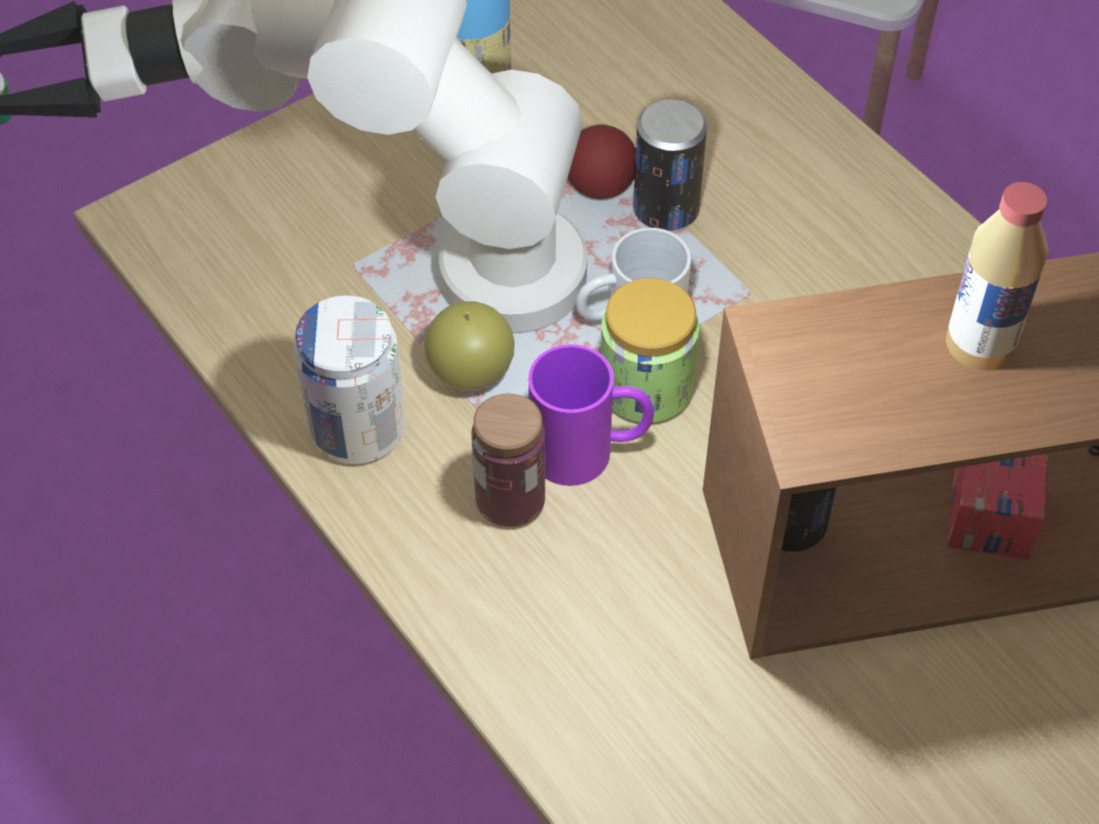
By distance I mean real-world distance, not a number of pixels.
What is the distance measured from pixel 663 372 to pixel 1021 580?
1.160ft

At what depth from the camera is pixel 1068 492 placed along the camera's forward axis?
1.621 metres

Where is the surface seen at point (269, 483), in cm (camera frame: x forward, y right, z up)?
(260.4, -39.5, -10.2)

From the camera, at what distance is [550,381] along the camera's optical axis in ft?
5.312

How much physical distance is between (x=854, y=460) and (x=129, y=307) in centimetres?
169.7

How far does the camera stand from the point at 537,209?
160.2 cm

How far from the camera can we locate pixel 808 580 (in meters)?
1.569

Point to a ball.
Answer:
(603, 162)

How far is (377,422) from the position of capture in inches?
63.22

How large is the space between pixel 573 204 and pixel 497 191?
0.248m

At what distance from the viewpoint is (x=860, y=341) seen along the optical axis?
55.32 inches

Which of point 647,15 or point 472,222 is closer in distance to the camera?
point 472,222

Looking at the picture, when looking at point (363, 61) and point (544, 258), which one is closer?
point (363, 61)

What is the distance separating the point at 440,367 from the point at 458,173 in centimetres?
18.0

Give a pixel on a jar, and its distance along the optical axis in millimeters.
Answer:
[350,379], 1550 millimeters

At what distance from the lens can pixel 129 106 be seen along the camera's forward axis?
3.042m

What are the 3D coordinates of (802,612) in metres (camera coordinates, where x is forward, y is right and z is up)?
(1.550, 0.213, -0.169)

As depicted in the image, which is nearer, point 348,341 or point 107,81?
point 348,341

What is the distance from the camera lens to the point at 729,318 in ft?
4.654
